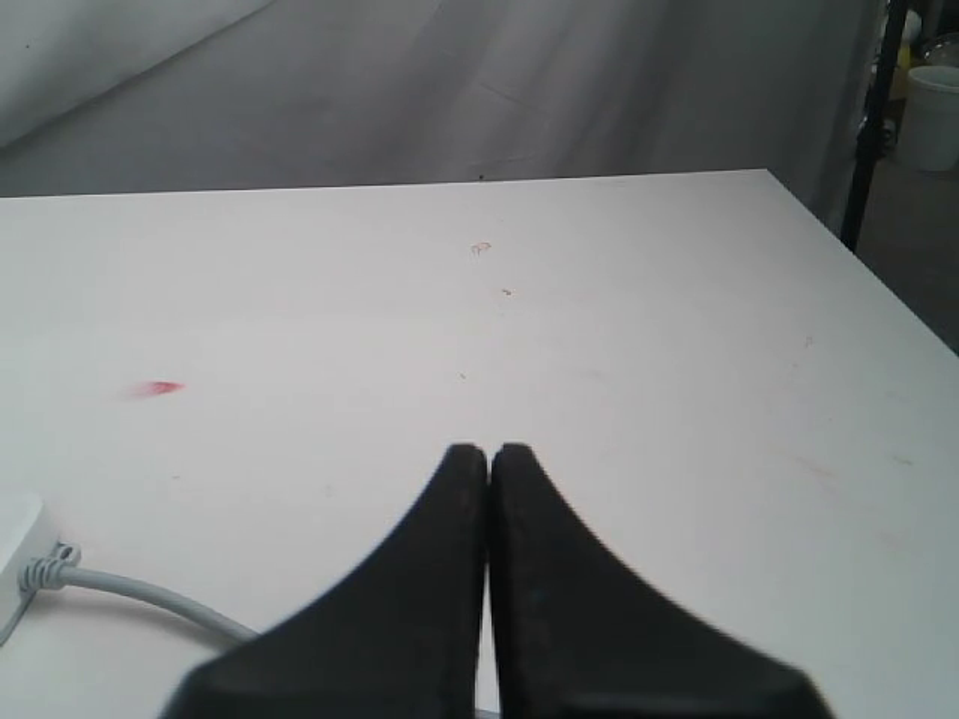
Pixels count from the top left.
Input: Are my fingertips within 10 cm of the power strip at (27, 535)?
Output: No.
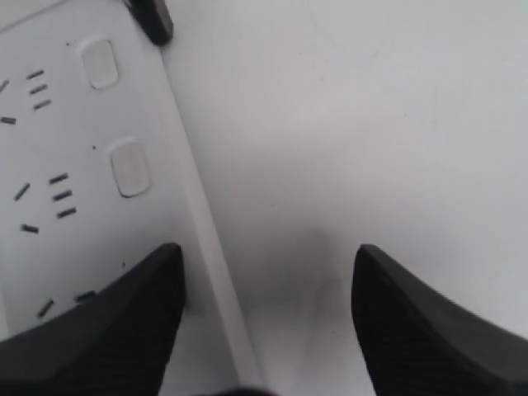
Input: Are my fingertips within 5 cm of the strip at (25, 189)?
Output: No.
